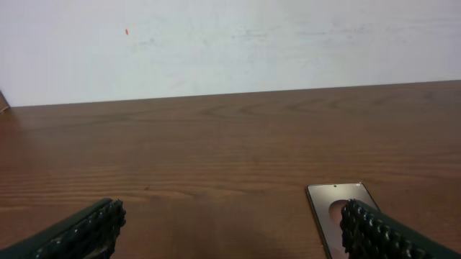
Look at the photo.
- How far to the side of the end effector does the phone at <328, 196> lie? A rough figure will do. Write numbers in words.
- right five inches
- please estimate depth for the phone at <328, 196>
A rough figure will do. Write numbers in words.
- twelve inches
